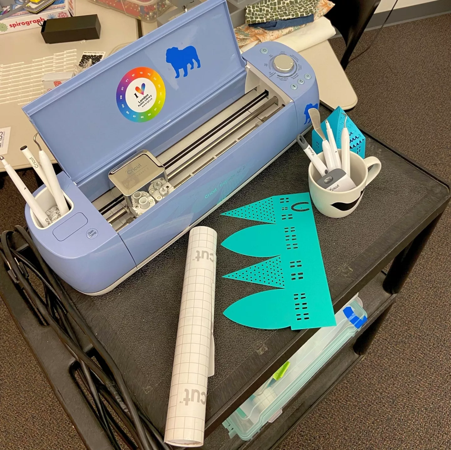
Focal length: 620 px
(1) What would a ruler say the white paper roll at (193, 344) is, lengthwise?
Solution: That's around 28.7 centimetres.
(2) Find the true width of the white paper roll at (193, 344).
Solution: Just about 4.7 centimetres.
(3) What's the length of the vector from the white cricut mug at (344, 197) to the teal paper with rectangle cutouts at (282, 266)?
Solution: That's roughly 13.5 centimetres.
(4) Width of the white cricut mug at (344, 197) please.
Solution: 11.6 centimetres or so.
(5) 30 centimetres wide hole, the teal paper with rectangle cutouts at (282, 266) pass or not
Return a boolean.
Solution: True
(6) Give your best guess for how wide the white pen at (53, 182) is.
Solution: It measures about 1.3 centimetres.
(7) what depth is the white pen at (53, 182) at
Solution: Estimated at 82.2 centimetres.
